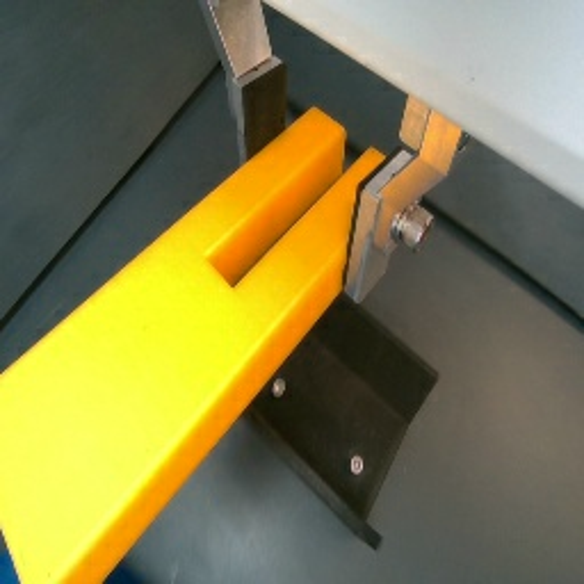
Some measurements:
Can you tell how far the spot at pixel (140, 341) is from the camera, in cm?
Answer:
The depth is 11.1 centimetres.
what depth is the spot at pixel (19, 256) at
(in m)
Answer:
Roughly 0.321 metres.
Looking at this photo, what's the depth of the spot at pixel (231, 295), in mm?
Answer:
Depth: 122 millimetres.
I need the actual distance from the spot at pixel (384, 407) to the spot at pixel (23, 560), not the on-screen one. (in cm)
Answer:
It's about 25.2 centimetres.
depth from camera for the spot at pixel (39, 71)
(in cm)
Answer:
I'd estimate 31.2 centimetres.
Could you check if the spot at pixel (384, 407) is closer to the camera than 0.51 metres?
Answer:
Yes
